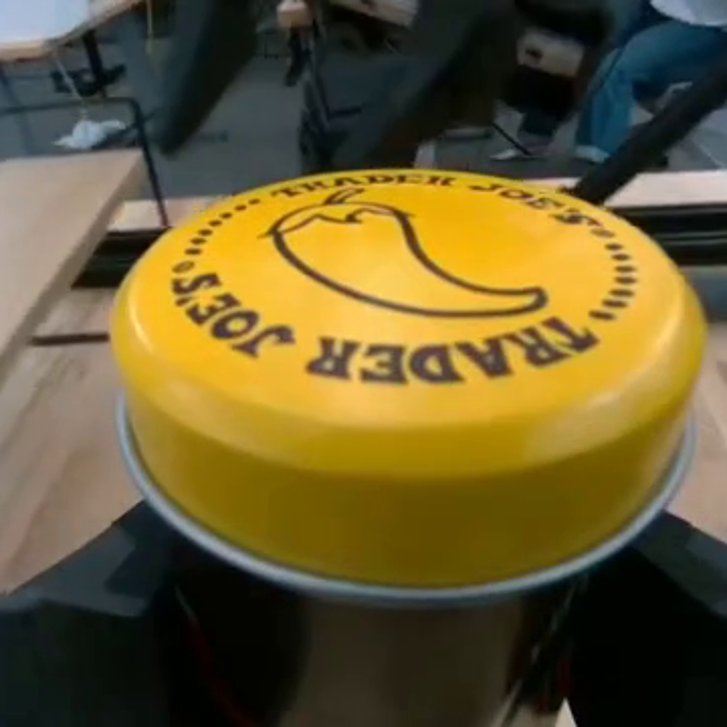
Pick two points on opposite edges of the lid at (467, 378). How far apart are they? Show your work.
Physical span ≈ 4.9 cm
Edge pixels: (126, 378), (693, 378)
Span in pixels = 693 − 126 = 567 px
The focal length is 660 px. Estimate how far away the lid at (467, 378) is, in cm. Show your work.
Distance from the camera = focal length × physical span / span in pixels = 660 × 4.9 / 567 = 5.7 cm
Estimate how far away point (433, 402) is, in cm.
5.0
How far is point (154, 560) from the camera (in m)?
0.067
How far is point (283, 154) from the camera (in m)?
3.116
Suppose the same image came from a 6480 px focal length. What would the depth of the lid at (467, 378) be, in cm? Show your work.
Distance from the camera = focal length × physical span / span in pixels = 6480 × 4.9 / 567 = 56.0 cm
